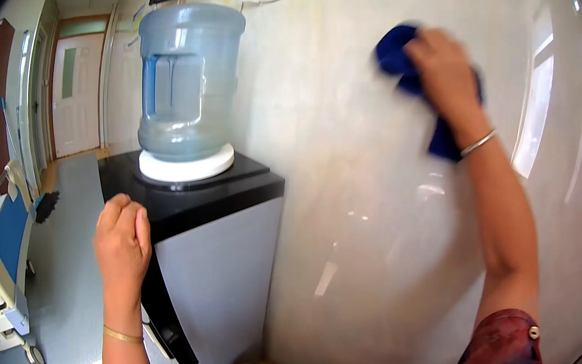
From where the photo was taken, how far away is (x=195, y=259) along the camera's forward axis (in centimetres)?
32.6

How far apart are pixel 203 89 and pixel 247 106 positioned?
0.248 metres

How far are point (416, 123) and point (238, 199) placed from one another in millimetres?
300

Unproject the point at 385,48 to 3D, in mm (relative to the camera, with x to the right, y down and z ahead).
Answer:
(142, -205, 286)

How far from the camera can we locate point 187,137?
1.187ft

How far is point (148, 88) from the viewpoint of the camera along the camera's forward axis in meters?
0.280

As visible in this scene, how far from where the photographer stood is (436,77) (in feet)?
0.712

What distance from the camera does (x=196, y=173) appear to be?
0.366m

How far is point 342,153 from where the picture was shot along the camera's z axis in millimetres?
404

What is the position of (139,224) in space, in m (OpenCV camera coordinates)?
(-0.175, 0.046, 0.220)

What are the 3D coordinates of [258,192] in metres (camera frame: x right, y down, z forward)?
(-0.054, 0.018, 0.375)

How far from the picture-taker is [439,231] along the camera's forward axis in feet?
1.048

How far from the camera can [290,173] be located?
0.491 meters

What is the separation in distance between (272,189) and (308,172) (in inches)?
3.69

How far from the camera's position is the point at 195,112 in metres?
0.314
